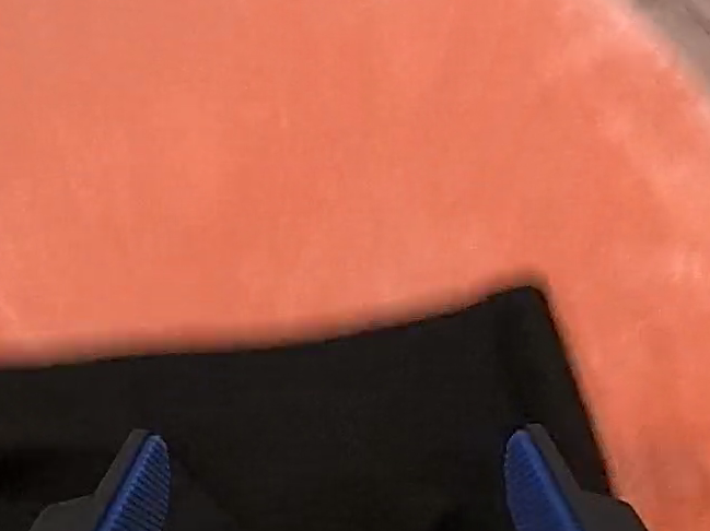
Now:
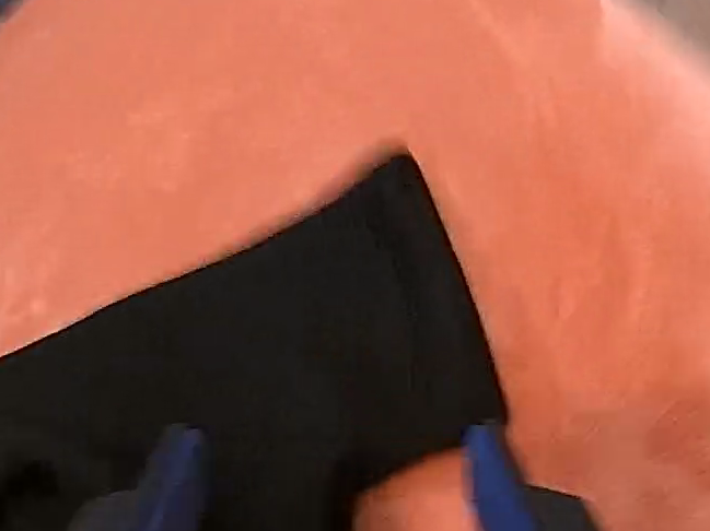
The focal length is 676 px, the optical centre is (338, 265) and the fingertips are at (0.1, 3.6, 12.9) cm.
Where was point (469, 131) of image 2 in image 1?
[541, 216]
